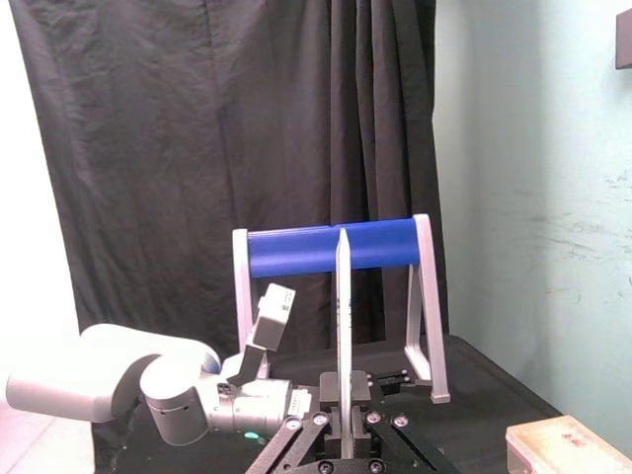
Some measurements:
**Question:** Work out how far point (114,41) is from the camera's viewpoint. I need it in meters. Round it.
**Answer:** Roughly 1.27 m.

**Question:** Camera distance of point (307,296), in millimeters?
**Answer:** Roughly 1205 mm.

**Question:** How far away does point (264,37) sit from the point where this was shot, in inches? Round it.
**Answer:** Roughly 46 in.

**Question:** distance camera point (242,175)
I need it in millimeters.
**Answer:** Roughly 1260 mm.

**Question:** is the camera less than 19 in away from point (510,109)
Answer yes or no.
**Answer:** No.

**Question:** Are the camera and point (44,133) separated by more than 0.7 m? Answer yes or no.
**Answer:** Yes.

